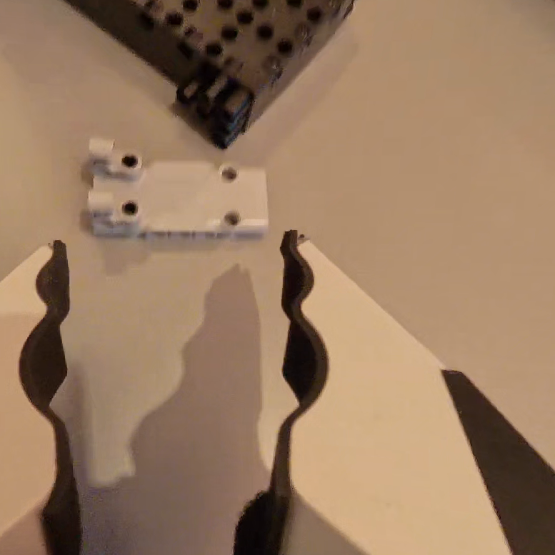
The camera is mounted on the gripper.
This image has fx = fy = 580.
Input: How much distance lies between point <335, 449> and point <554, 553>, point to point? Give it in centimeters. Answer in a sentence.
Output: The distance separating point <335, 449> and point <554, 553> is roughly 2.6 cm.
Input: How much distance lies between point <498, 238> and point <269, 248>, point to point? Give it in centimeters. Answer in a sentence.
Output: The distance separating point <498, 238> and point <269, 248> is roughly 7.9 cm.
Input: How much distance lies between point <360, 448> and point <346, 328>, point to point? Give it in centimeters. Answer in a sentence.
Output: The distance separating point <360, 448> and point <346, 328> is roughly 2.8 cm.
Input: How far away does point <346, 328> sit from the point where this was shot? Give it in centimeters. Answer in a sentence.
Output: From where the picture was taken, point <346, 328> is about 10.5 cm away.
